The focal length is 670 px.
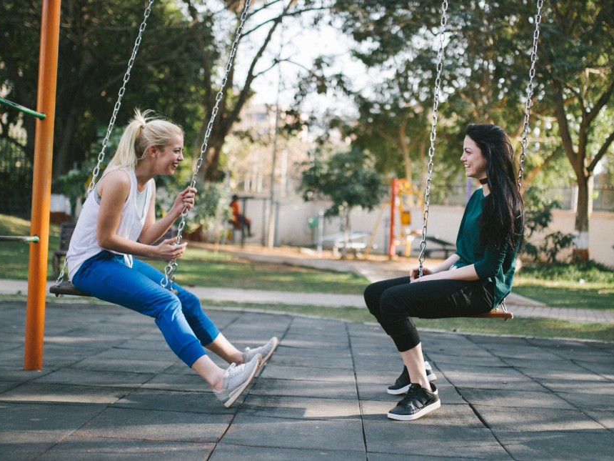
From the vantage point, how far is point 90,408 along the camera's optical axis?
3462mm

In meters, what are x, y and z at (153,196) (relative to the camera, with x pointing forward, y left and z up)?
(3.94, 0.89, 0.19)

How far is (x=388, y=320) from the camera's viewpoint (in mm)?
3592

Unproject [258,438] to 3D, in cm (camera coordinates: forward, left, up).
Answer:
(303, 22, -93)

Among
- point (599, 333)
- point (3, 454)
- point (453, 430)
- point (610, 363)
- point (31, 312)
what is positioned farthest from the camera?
point (599, 333)

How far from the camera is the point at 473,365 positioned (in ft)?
16.6

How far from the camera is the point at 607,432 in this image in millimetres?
3291

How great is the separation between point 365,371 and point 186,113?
1710 cm

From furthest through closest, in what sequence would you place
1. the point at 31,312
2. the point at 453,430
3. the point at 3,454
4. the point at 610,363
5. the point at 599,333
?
1. the point at 599,333
2. the point at 610,363
3. the point at 31,312
4. the point at 453,430
5. the point at 3,454

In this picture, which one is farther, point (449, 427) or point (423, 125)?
point (423, 125)

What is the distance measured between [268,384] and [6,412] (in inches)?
57.8

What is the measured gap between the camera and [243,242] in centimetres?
2392

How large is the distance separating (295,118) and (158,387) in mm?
17044

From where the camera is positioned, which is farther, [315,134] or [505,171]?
[315,134]

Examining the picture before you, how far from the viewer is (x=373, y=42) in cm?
1660

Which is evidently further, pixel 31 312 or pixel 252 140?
pixel 252 140

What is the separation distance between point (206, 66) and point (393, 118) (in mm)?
8219

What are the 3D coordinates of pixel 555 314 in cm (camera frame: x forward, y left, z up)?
(904, -340, -115)

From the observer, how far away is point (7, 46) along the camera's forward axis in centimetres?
1792

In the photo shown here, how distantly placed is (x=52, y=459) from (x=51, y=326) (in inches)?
147

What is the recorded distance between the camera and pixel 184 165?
2933cm

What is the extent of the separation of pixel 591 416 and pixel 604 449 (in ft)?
2.08

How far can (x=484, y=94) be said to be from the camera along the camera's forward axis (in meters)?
18.1
